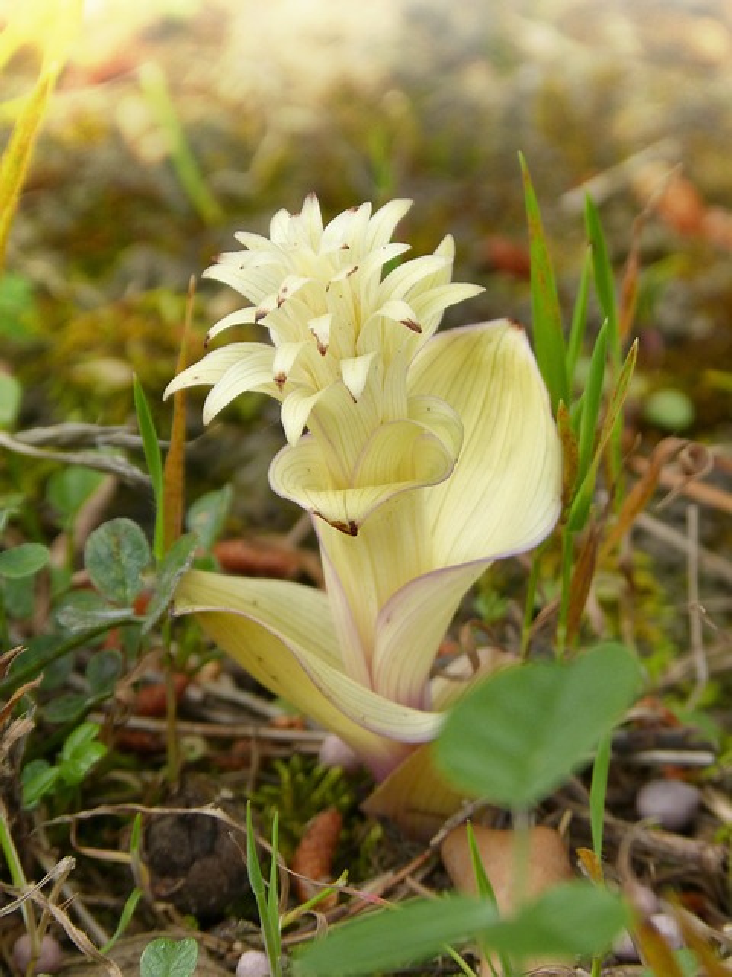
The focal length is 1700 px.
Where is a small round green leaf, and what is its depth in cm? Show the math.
Location: (536, 725)
Edge pixels: (449, 777), (636, 663)
Size in pixels = sqrt((636 - 449)^2 + (777 - 663)^2) = 219 px
True size ≈ 2.0 cm
Depth = focal length * true size / size in pixels = 1700 * 2.0 / 219 = 15.5 cm
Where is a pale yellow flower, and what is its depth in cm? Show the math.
Location: (378, 481)
Edge pixels: (365, 206), (392, 815)
Size in pixels = sqrt((392 - 365)^2 + (815 - 206)^2) = 610 px
True size ≈ 7.5 cm
Depth = focal length * true size / size in pixels = 1700 * 7.5 / 610 = 20.9 cm
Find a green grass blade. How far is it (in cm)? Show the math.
Location: (543, 301)
Edge pixels: (519, 154), (555, 408)
Size in pixels = sqrt((555 - 519)^2 + (408 - 154)^2) = 257 px
True size ≈ 3.3 cm
Depth = focal length * true size / size in pixels = 1700 * 3.3 / 257 = 21.8 cm
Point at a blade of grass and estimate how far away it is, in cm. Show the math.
Location: (176, 443)
Edge pixels: (166, 550), (191, 275)
Size in pixels = sqrt((191 - 166)^2 + (550 - 275)^2) = 276 px
True size ≈ 3.6 cm
Depth = focal length * true size / size in pixels = 1700 * 3.6 / 276 = 22.2 cm
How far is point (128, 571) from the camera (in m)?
0.22
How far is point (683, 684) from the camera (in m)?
0.26
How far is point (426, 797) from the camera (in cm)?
22.0
